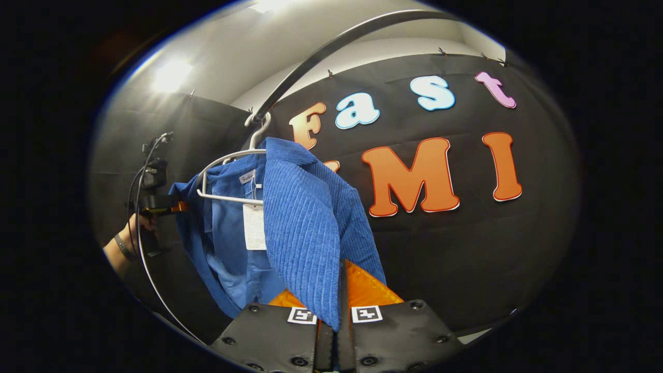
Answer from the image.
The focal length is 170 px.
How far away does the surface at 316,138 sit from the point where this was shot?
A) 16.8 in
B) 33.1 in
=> B)
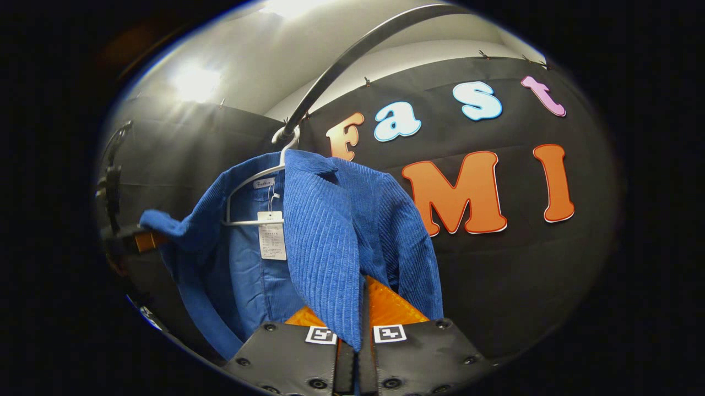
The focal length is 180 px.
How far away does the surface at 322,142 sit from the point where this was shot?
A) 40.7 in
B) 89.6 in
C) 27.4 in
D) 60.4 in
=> A)
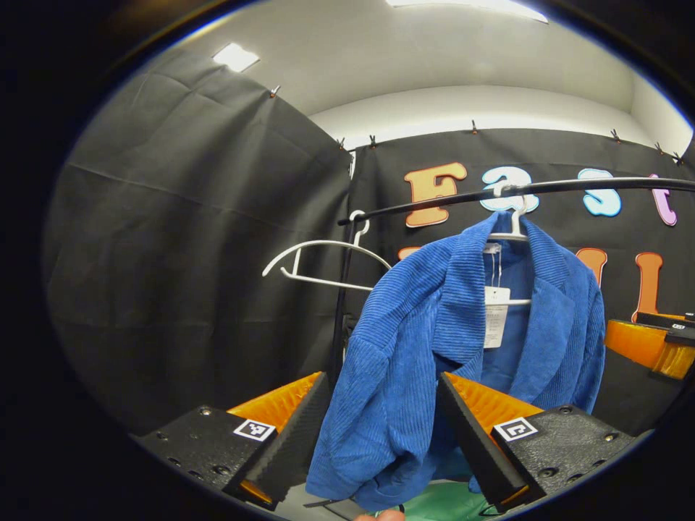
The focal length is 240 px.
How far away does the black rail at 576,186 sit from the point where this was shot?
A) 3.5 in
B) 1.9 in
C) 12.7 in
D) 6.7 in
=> D)
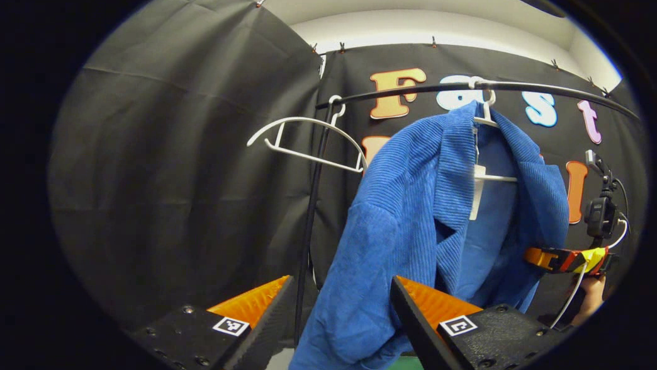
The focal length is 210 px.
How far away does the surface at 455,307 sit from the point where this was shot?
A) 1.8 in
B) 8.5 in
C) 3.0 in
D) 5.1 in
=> C)
